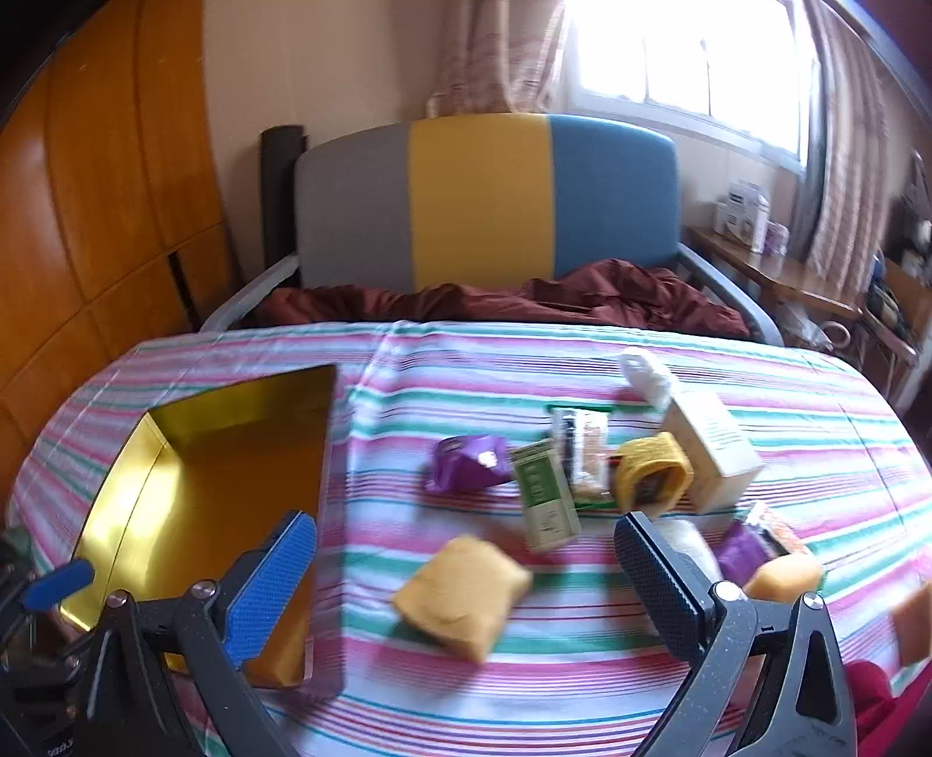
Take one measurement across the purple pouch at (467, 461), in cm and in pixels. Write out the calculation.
Actual span ≈ 4.4 cm
Edges: (465, 436), (470, 491)
Span in pixels = sqrt((470 - 465)^2 + (491 - 436)^2) = 55 px
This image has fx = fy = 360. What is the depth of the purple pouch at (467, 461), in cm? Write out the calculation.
Depth = focal length * actual span / span in pixels = 360 * 4.4 / 55 = 28.8 cm
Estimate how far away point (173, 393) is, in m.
0.43
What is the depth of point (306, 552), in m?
0.09
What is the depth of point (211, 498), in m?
0.28
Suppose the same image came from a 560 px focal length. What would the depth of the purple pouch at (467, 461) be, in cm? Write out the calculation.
Depth = focal length * actual span / span in pixels = 560 * 4.4 / 55 = 44.8 cm
